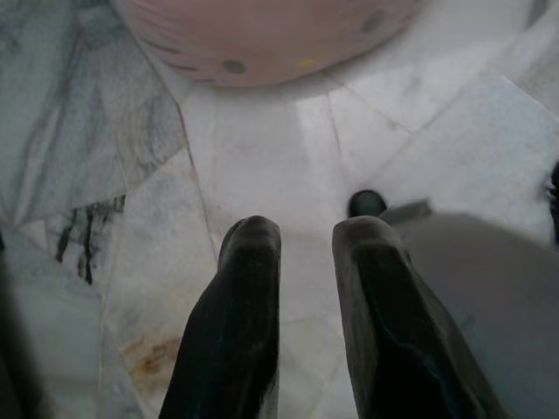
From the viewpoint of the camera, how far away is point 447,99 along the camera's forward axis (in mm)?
564

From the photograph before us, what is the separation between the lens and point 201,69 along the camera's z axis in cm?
49.2

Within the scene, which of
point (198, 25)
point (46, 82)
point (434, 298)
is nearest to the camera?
point (434, 298)

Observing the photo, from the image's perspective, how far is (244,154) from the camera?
62.3 cm

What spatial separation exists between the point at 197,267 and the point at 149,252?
9.9 cm

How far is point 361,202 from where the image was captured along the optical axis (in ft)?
1.932

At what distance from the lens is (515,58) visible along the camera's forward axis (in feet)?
1.790

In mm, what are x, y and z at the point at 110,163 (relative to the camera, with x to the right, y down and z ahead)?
(-328, -81, 666)

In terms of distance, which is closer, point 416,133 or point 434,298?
point 434,298

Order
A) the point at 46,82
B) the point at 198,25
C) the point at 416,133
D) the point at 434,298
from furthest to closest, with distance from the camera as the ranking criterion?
1. the point at 46,82
2. the point at 416,133
3. the point at 198,25
4. the point at 434,298

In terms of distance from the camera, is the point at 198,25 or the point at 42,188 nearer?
the point at 198,25

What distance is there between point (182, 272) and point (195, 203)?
0.444 feet

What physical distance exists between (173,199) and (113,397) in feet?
1.478

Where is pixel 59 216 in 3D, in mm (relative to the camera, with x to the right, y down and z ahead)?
(-448, 20, 700)

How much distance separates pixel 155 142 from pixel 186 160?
69mm

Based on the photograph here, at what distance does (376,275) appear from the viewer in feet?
0.217

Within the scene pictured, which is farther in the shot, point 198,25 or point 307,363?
point 307,363

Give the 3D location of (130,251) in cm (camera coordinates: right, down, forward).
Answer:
(-29.6, 8.9, 67.9)

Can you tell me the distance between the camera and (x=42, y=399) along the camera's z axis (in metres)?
0.781

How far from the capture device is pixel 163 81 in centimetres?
63.2

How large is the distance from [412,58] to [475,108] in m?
0.129

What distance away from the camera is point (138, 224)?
2.194 feet

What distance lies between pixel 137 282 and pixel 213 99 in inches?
14.95
